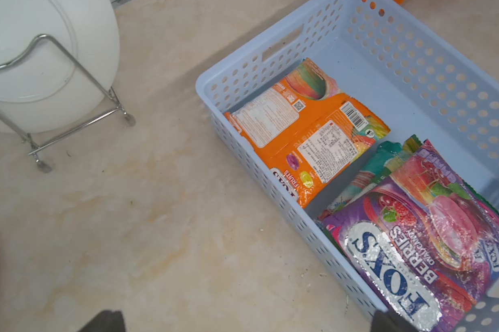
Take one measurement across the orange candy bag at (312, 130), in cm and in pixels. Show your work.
True size ≈ 12.0 cm
Endpoints: (273, 86), (345, 167)
Size in pixels = √((345 - 273)² + (167 - 86)²) = 108 px
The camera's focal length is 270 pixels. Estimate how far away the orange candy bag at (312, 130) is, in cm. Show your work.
Depth = focal length × true size / size in pixels = 270 × 12.0 / 108 = 30.0 cm
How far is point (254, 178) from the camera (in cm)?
32.2
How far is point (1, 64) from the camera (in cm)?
24.1
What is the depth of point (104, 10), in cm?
27.2
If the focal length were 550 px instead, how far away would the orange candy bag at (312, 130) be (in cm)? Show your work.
Depth = focal length × true size / size in pixels = 550 × 12.0 / 108 = 61.1 cm
